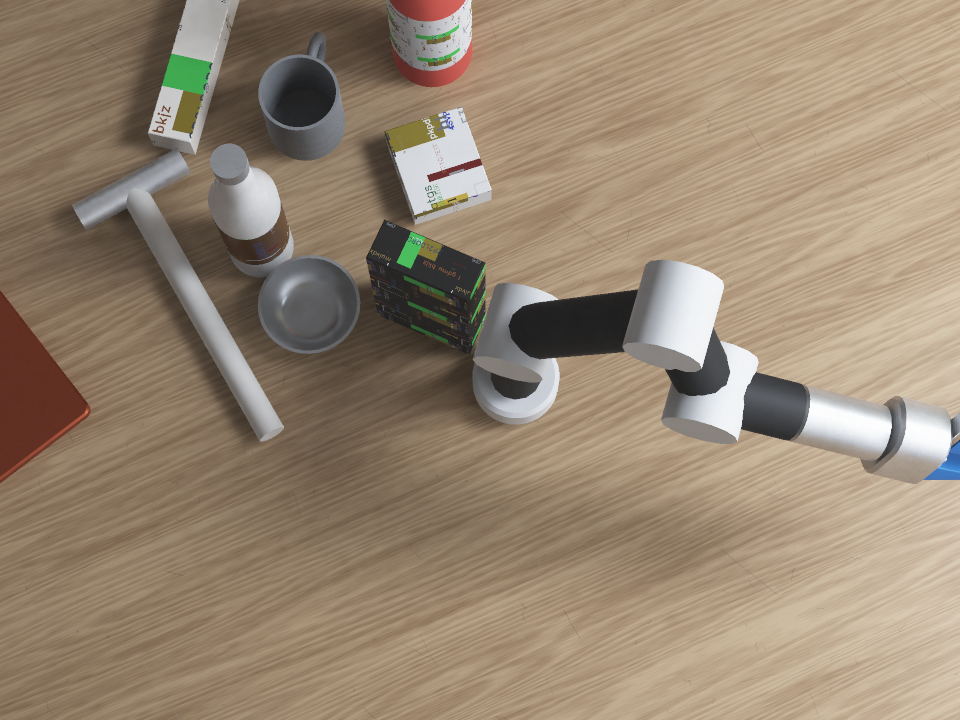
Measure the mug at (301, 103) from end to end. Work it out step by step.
True span ≈ 9.9 cm
Opposite edges: (288, 56), (317, 158)
Span in the image = √((317 − 288)² + (158 − 56)²) = 106 px
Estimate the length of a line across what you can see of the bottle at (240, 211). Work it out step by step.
True span ≈ 5.8 cm
Opposite edges: (216, 222), (278, 196)
Span in the image = √((278 − 216)² + (222 − 196)²) = 67 px
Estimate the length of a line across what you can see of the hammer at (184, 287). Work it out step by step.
True span ≈ 28.3 cm
Opposite edges: (124, 176), (267, 439)
Span in the image = √((267 − 124)² + (439 − 176)²) = 299 px
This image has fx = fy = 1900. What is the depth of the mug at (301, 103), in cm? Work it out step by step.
Distance = focal length × true span ÷ span in the image = 1900 × 9.9 ÷ 106 = 177.5 cm
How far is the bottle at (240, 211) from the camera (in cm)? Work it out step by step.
Distance = focal length × true span ÷ span in the image = 1900 × 5.8 ÷ 67 = 164.5 cm
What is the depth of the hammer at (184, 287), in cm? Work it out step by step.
Distance = focal length × true span ÷ span in the image = 1900 × 28.3 ÷ 299 = 179.8 cm
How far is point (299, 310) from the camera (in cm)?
174.0
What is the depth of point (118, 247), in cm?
176.0
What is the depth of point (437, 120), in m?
1.757
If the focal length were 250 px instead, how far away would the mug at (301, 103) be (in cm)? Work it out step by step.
Distance = focal length × true span ÷ span in the image = 250 × 9.9 ÷ 106 = 23.3 cm
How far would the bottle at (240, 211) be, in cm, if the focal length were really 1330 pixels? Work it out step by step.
Distance = focal length × true span ÷ span in the image = 1330 × 5.8 ÷ 67 = 115.1 cm
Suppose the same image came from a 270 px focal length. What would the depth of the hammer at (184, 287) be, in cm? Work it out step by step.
Distance = focal length × true span ÷ span in the image = 270 × 28.3 ÷ 299 = 25.6 cm
